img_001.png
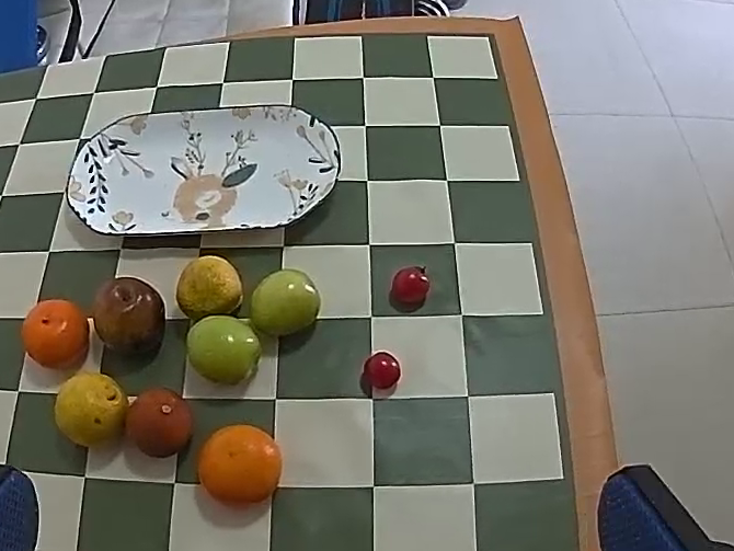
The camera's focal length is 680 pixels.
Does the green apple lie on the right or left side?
left
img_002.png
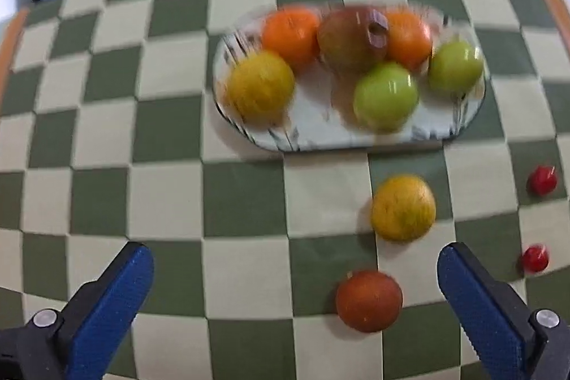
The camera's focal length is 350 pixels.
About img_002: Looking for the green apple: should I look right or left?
right
